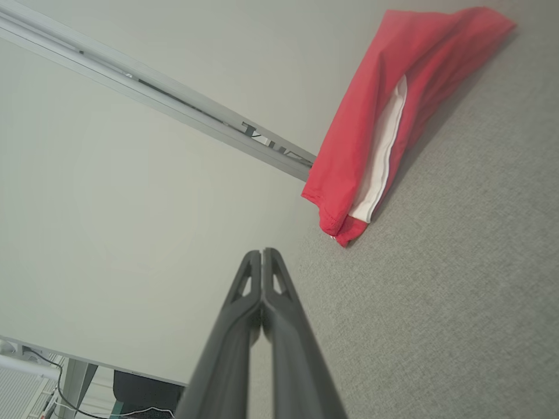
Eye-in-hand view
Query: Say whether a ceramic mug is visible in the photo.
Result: No
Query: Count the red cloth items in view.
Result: One
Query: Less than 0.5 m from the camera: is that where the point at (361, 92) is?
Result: yes
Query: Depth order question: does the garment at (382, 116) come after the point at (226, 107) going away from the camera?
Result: no
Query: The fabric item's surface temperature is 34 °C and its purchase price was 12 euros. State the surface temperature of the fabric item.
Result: The fabric item's surface temperature is 34 °C.
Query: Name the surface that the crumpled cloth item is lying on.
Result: The grey tabletop
